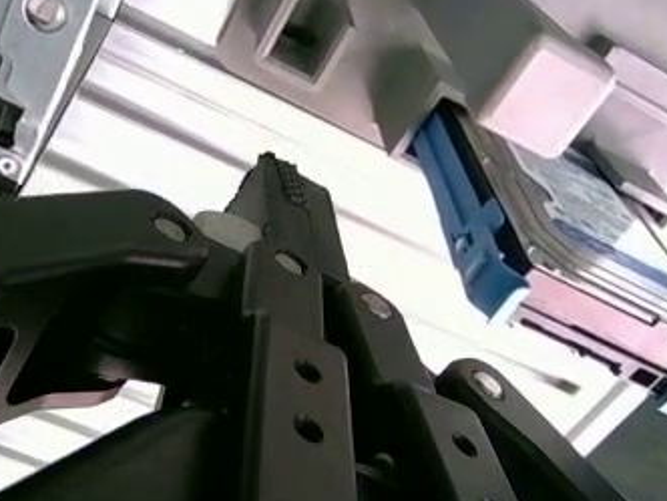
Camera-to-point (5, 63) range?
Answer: About 6.9 inches.
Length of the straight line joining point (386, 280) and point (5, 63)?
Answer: About 10.8 inches.
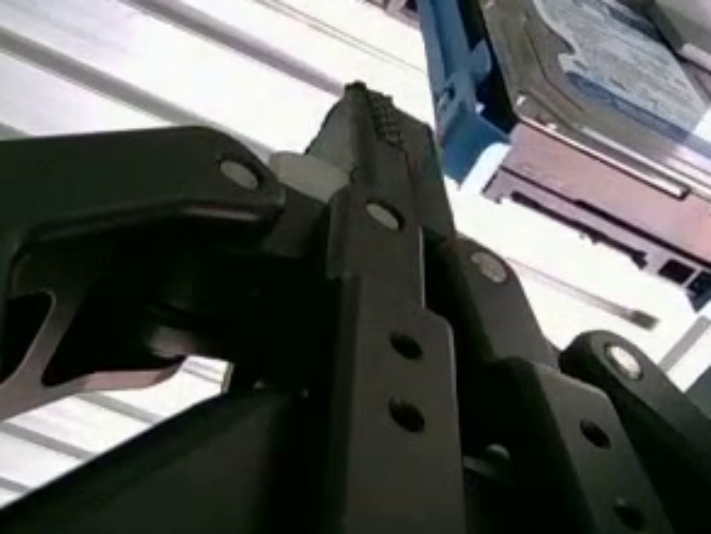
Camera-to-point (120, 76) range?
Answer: About 14.4 inches.
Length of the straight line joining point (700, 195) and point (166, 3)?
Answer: About 8.4 inches.
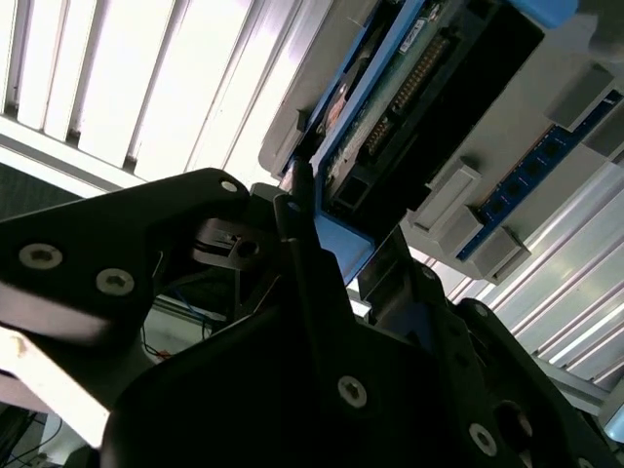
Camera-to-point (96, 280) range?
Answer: About 2.5 inches.
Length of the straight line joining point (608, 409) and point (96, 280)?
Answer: About 18.9 inches.
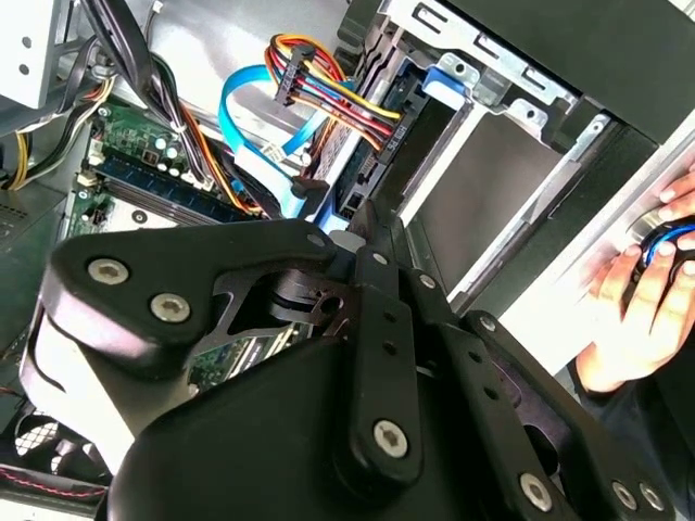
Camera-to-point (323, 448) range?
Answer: About 2.6 inches.
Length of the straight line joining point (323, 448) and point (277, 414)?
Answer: About 0.3 inches.
